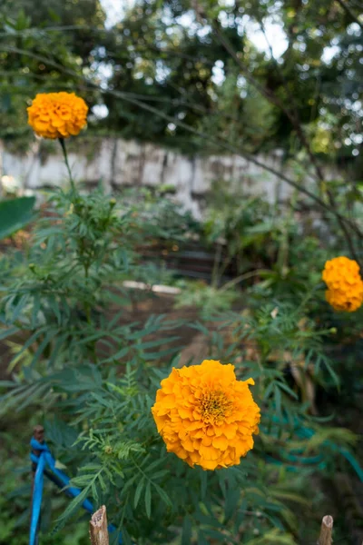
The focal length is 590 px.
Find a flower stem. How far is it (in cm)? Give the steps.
Position in the image: (67, 163)
Opposite edges: (61, 138), (74, 194)
Size in the image = √((74 - 61)² + (194 - 138)²) = 57 px
Real size ≈ 6.1 cm
Depth = focal length × real size / size in the image = 590 × 6.1 / 57 = 63.1 cm
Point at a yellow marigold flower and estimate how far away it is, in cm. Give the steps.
Position in the image: (206, 414)
Opposite edges: (174, 368), (239, 462)
Size in the image = √((239 - 174)² + (462 - 368)²) = 114 px
Real size ≈ 8.1 cm
Depth = focal length × real size / size in the image = 590 × 8.1 / 114 = 41.9 cm
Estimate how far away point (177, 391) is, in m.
0.423
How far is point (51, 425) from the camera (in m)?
0.595
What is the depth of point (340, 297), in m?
0.656
